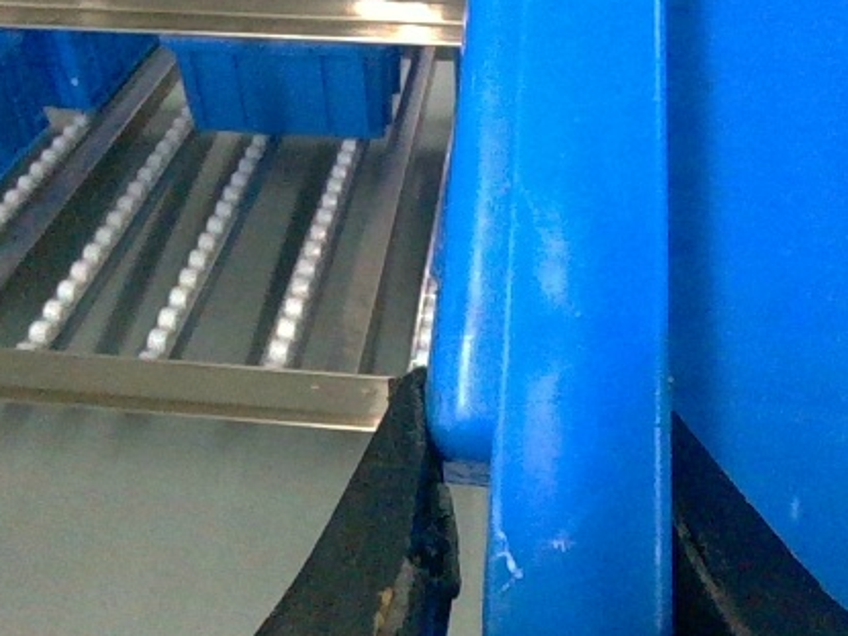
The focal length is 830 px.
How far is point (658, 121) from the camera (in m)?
0.080
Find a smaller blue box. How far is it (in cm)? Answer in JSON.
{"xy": [246, 86], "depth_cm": 131.1}
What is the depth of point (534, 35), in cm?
8.4
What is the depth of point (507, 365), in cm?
7.4
